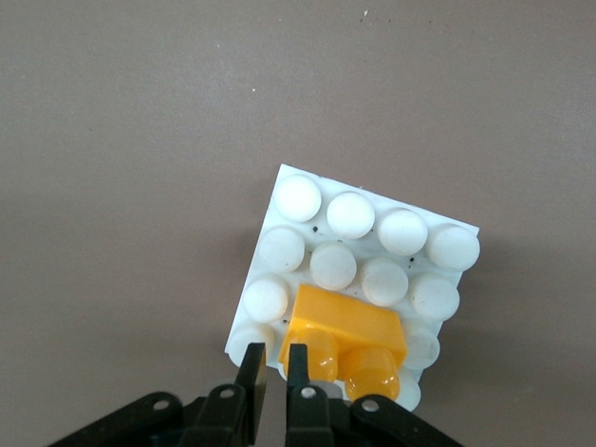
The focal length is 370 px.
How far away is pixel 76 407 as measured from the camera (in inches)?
10.05

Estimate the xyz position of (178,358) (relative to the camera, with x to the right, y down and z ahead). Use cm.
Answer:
(-8.1, 9.1, 24.7)

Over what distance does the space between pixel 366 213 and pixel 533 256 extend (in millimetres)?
116

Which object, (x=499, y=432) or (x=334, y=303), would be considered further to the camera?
(x=499, y=432)

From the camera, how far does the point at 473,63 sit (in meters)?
0.214

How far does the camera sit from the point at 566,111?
0.217 metres

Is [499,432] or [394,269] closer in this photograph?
[394,269]

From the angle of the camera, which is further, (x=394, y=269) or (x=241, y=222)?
(x=241, y=222)

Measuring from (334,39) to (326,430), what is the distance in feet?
0.664

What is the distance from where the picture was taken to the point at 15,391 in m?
0.255

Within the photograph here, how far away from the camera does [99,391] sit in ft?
0.830

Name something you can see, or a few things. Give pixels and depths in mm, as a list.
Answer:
- small orange-yellow two-stud plastic block [345,337]: 187 mm

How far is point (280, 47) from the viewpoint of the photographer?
0.711 feet

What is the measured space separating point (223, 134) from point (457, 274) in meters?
0.168

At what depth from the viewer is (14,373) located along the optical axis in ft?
0.829

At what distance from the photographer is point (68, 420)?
25.7 cm

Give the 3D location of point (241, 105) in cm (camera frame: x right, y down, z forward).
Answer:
(-3.4, -7.1, 22.2)

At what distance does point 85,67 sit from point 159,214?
0.322 ft
